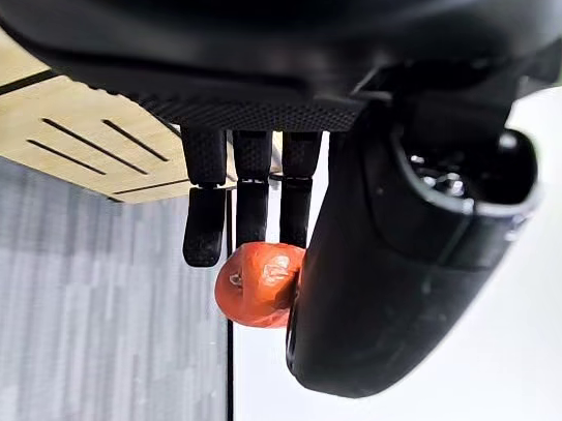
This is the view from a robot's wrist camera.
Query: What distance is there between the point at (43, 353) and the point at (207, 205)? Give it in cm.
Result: Estimated: 88.8 centimeters.
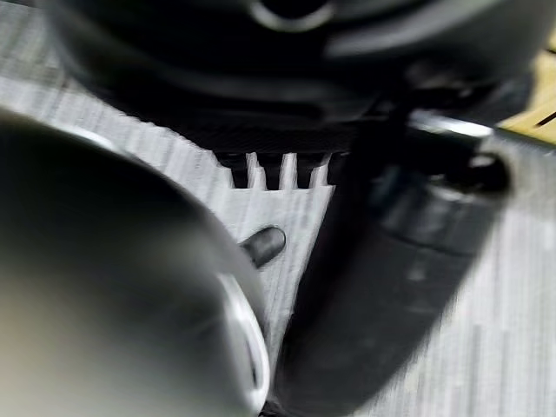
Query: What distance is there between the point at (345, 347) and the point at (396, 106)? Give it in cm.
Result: Estimated: 5.8 centimeters.
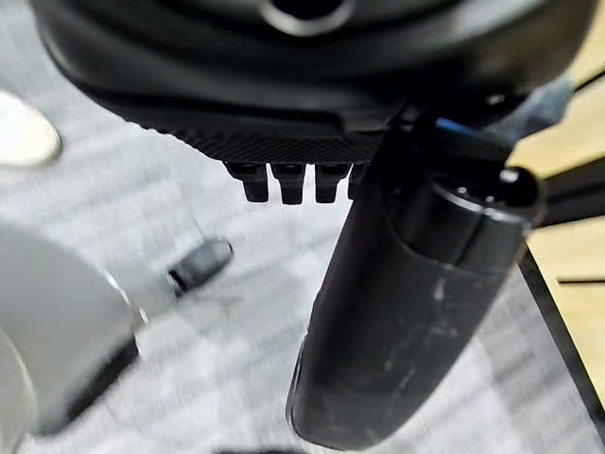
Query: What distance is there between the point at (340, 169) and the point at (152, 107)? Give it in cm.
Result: Estimated: 8.3 centimeters.
